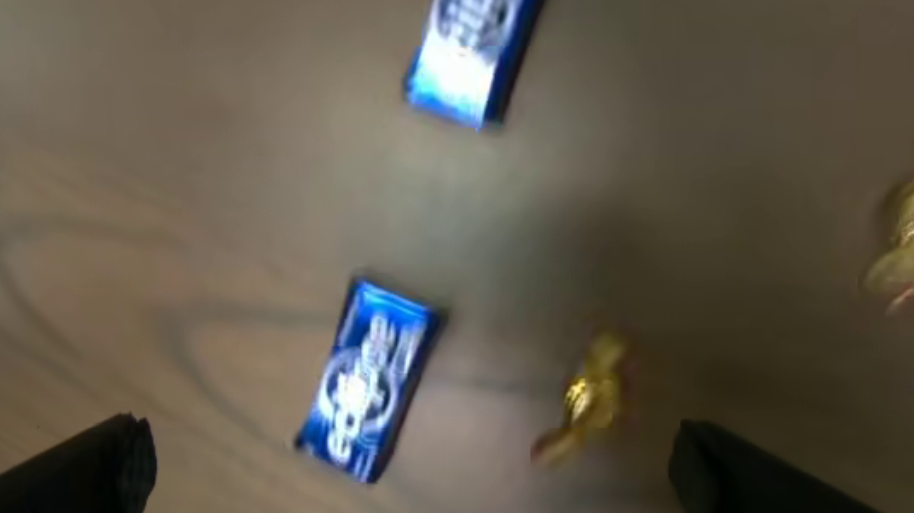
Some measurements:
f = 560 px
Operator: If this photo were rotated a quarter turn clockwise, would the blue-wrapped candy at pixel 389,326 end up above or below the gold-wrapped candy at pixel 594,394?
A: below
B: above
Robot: B
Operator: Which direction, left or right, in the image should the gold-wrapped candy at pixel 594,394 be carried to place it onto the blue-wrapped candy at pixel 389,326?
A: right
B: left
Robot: B
